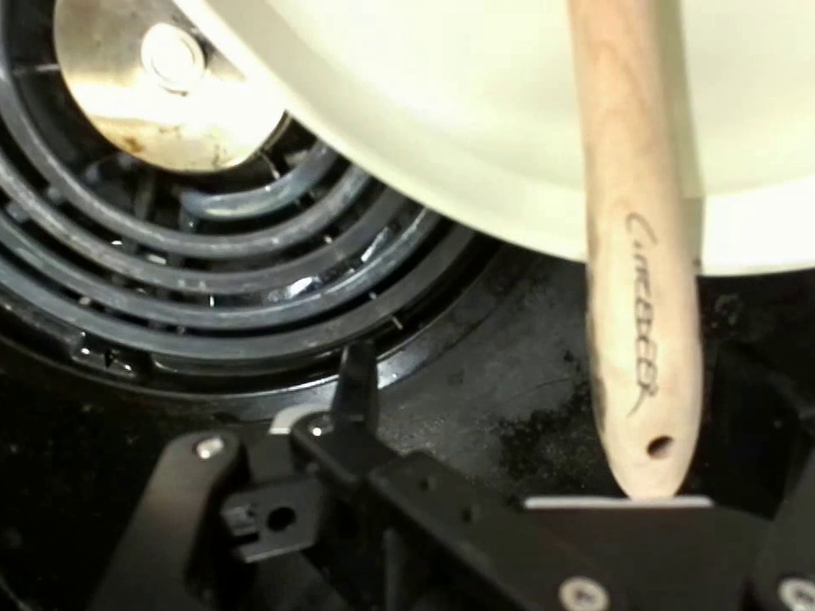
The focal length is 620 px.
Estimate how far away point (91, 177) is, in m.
0.18
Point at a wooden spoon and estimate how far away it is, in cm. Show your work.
Position in the image: (637, 297)
Edge pixels: (587, 250), (695, 243)
Size in pixels = √((695 − 587)² + (250 − 243)²) = 108 px
True size ≈ 2.2 cm
Distance from the camera = focal length × true size / size in pixels = 620 × 2.2 / 108 = 12.6 cm
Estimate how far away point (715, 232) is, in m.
0.14
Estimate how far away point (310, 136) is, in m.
0.18
